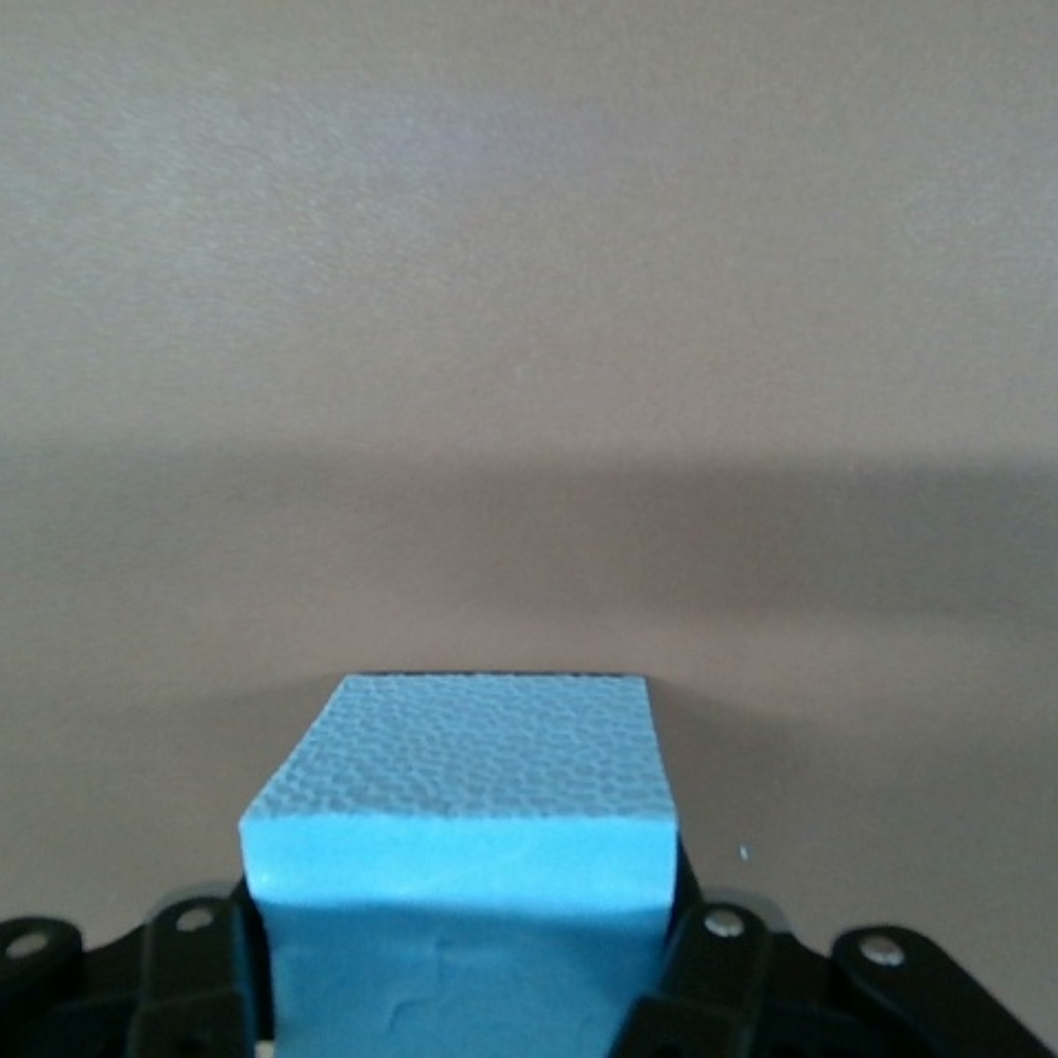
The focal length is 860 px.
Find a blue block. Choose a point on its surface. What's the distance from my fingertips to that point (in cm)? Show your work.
Where the fingertips would meet: at (489, 842), depth ≈ 16.4 cm
Blue block: at (459, 849), depth ≈ 11.9 cm
Ahead = object depth - fingertip depth = 11.9 - 16.4 = -4.5 cm
Right of the fingertips ≈ -0.1 cm
Down from the fingertips ≈ -1.5 cm
Distance = √(ahead² + right² + down²) = √((-4.5)² + (-0.1)² + (-1.5)²) = 4.7 cm
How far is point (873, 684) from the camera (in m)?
0.167
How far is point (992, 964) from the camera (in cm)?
17.8
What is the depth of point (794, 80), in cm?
14.6
